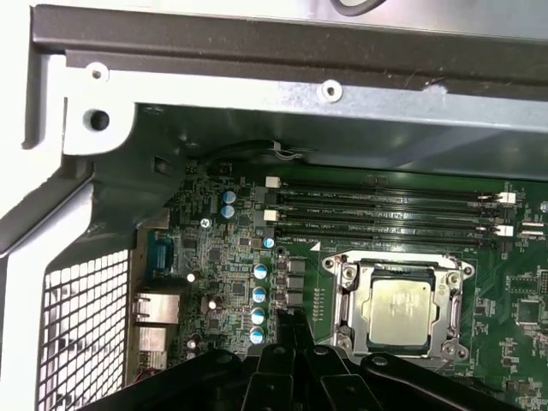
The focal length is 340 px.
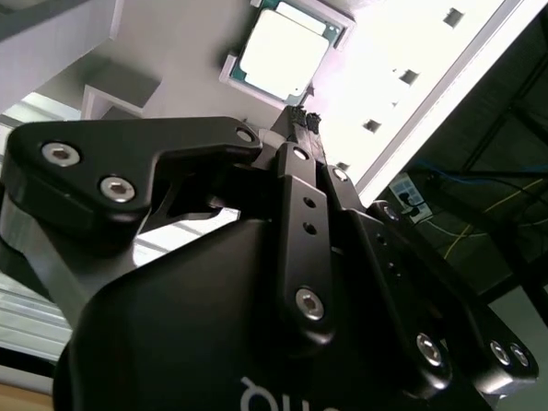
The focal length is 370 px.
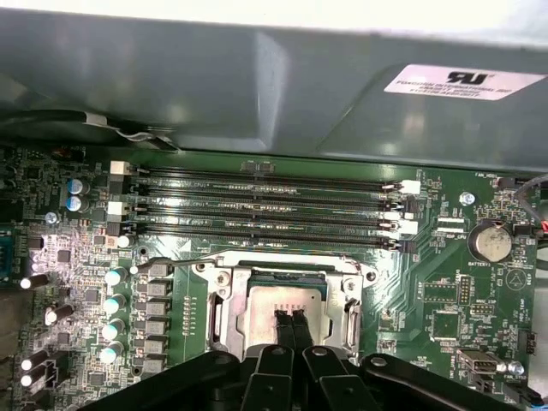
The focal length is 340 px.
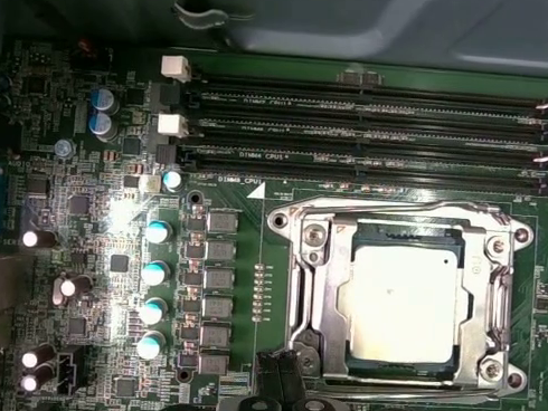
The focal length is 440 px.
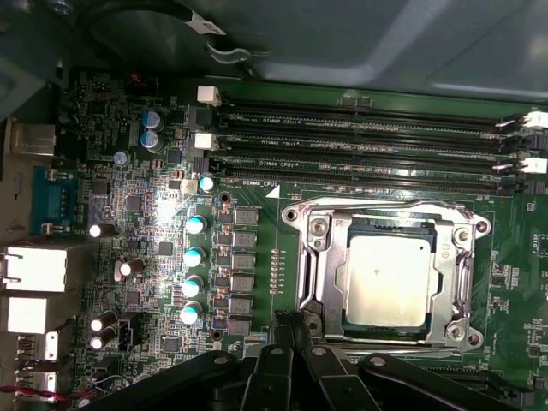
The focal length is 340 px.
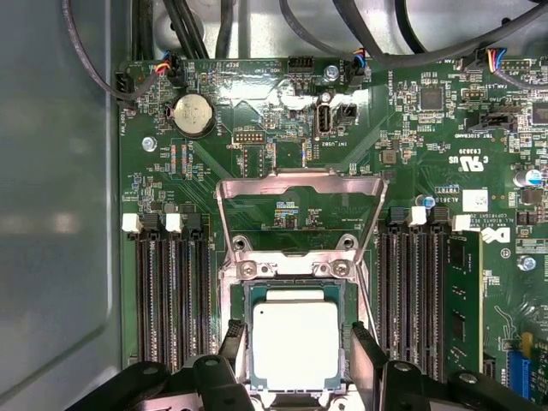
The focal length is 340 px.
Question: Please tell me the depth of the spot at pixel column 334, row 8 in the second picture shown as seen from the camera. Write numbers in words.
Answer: two hundred three millimetres

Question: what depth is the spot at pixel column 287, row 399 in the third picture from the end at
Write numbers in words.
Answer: one hundred twenty-one millimetres

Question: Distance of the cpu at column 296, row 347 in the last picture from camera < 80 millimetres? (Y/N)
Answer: N

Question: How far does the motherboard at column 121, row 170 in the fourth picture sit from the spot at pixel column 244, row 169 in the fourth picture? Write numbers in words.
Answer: forty-seven millimetres

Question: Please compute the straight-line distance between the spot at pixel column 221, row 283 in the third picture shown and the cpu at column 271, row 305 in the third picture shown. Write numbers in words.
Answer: twenty-nine millimetres

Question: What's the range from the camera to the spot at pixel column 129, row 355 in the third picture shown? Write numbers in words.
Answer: one hundred eighty-eight millimetres

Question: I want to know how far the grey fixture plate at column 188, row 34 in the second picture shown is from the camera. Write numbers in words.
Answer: two hundred seventeen millimetres

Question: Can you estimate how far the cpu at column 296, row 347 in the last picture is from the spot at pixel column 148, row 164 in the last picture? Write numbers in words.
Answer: one hundred twenty millimetres

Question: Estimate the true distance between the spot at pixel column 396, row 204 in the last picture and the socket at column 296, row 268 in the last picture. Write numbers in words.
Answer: sixty-two millimetres

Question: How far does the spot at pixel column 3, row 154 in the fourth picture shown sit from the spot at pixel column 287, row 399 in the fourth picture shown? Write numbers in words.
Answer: one hundred thirty-four millimetres

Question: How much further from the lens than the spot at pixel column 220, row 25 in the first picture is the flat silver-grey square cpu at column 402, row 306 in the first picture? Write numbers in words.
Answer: one hundred forty-eight millimetres

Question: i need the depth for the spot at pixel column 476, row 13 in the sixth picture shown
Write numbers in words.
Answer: one hundred eighty-nine millimetres

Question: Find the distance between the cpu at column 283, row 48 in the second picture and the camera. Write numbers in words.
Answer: two hundred six millimetres

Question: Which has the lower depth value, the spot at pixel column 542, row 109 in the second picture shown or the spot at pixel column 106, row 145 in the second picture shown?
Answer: the spot at pixel column 106, row 145 in the second picture shown

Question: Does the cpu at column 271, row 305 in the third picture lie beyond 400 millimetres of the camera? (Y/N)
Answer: N

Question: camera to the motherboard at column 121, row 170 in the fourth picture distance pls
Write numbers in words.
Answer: one hundred sixty-seven millimetres

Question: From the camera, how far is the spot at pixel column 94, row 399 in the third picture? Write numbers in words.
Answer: one hundred eighty-eight millimetres

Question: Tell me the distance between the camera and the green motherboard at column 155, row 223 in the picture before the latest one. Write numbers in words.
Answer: one hundred sixty-four millimetres

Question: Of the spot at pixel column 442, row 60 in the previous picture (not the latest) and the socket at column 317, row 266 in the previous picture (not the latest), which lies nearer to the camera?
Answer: the spot at pixel column 442, row 60 in the previous picture (not the latest)

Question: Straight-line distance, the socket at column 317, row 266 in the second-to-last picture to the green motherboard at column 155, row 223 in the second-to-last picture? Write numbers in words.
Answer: eighty millimetres

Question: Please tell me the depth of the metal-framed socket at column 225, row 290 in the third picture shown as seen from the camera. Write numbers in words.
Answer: one hundred eighty-six millimetres

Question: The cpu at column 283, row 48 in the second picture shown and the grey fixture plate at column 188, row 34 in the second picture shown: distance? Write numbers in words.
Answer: sixty millimetres

